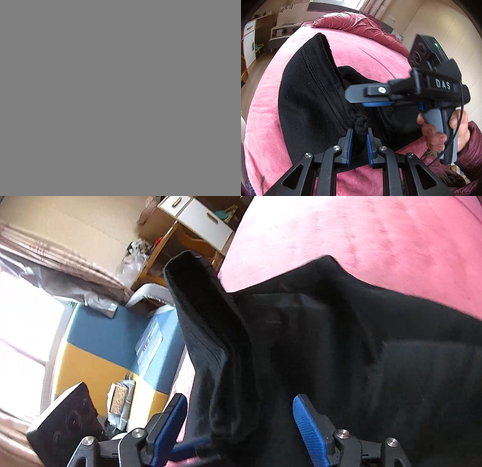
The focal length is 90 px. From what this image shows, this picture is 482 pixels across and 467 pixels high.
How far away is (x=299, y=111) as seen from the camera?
0.134 meters

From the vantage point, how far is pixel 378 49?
722mm

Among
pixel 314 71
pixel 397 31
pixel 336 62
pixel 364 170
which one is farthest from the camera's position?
pixel 397 31

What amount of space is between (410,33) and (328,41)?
98.08 inches

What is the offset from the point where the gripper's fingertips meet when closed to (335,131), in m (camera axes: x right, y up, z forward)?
(-0.037, -0.005, 0.001)

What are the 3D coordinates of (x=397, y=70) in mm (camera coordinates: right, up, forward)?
(251, 229, 547)

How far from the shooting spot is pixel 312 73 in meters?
0.126

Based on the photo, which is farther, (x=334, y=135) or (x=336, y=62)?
(x=336, y=62)

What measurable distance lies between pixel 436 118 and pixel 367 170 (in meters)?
0.167

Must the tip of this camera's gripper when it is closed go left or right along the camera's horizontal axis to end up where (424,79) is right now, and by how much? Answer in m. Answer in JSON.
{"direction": "right", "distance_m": 0.063}

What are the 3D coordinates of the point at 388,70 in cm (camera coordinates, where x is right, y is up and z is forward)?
(15.9, 18.9, 47.0)

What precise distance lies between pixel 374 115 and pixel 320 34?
8.27 inches

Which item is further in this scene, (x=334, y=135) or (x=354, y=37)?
(x=354, y=37)

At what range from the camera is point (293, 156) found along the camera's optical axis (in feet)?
0.371

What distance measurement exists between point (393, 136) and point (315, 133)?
173 millimetres

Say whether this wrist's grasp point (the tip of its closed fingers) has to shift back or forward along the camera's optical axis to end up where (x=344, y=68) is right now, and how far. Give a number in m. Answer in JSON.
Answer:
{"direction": "forward", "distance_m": 0.134}

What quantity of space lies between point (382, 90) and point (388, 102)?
0.063ft

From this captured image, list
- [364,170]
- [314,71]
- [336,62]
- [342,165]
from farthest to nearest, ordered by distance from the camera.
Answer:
[336,62] > [364,170] > [314,71] > [342,165]

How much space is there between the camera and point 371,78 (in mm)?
348

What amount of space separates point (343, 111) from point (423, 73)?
0.358 ft

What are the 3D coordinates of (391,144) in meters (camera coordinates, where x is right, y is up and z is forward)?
(0.079, -0.095, 0.202)

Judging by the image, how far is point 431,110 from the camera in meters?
0.104

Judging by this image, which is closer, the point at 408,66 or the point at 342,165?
the point at 342,165

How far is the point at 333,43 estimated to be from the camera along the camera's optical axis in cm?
44.2

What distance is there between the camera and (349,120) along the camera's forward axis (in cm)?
12.4

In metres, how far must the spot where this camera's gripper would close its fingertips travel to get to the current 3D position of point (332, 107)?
0.051

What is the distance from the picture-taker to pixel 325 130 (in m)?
0.133
